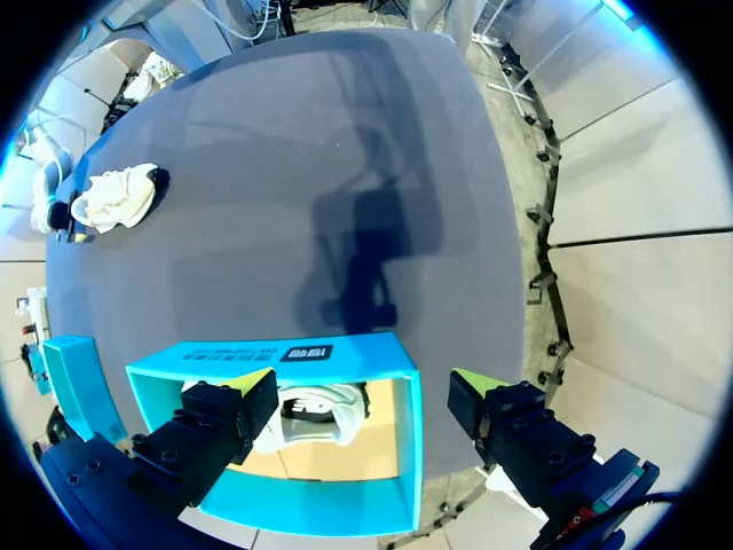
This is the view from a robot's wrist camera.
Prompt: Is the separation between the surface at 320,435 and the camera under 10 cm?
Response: No.

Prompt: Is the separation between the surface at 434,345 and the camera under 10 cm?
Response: No.

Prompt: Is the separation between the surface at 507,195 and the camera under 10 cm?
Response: No.

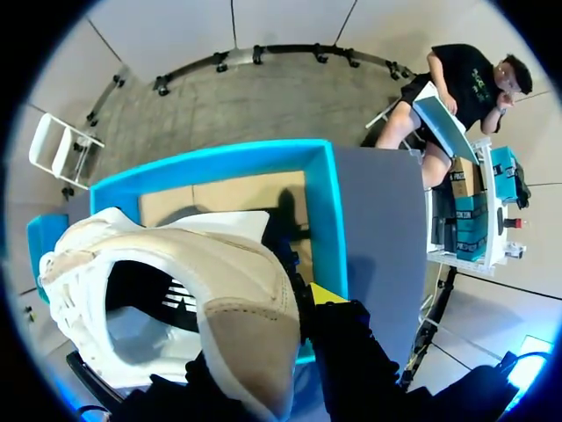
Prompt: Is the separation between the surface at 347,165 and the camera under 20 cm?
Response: No.

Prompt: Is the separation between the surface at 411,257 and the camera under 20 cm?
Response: No.

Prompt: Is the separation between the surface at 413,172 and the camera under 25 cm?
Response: No.

